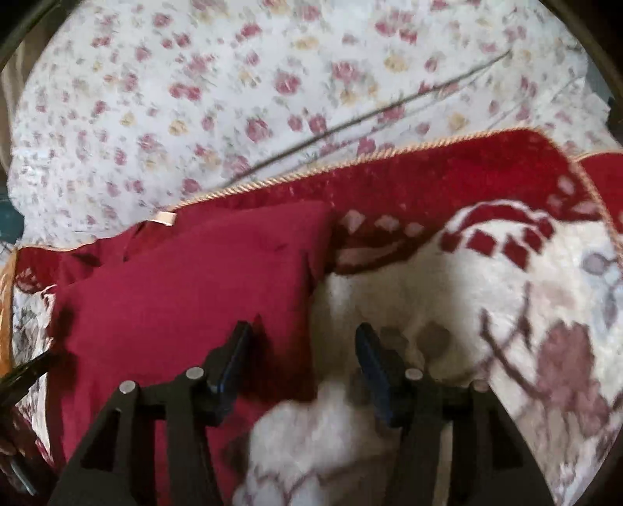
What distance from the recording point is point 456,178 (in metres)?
0.19

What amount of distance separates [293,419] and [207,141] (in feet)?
0.94

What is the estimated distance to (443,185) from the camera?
19.0cm

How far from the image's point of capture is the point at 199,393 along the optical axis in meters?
0.07

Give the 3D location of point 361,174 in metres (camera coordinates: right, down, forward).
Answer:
(0.063, -0.095, 0.231)

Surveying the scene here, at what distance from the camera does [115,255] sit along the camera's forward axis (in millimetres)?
262

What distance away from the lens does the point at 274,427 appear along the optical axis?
0.400 feet

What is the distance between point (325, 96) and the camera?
20.1 cm

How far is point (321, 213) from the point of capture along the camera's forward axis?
0.512 feet

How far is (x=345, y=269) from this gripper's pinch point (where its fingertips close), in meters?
0.07

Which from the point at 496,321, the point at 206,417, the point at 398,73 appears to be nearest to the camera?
the point at 206,417

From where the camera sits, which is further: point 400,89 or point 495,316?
point 400,89

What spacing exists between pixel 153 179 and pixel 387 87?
0.31 meters

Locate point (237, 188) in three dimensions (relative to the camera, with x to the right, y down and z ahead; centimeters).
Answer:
(-7.7, -9.4, 27.3)

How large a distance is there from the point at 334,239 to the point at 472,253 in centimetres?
11.5

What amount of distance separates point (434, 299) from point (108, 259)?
395 millimetres

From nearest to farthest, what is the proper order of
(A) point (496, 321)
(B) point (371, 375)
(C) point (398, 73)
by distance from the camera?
(B) point (371, 375), (A) point (496, 321), (C) point (398, 73)

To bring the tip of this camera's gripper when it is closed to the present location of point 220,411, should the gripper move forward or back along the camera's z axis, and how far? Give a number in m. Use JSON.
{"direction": "back", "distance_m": 0.061}

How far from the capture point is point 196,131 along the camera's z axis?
0.23m

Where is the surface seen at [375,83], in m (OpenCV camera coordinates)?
(0.077, -0.189, 0.186)

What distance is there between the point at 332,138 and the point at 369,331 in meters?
0.21

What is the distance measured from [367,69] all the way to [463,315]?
247 mm

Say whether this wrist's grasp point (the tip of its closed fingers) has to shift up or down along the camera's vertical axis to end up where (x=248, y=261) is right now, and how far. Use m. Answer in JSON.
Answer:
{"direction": "up", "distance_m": 0.039}

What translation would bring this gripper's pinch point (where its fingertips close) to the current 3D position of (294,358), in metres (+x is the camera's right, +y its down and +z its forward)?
(-0.004, 0.011, -0.012)

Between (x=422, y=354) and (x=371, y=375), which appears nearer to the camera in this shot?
(x=371, y=375)

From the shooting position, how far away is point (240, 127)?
0.745ft

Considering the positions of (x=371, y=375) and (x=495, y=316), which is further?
(x=495, y=316)
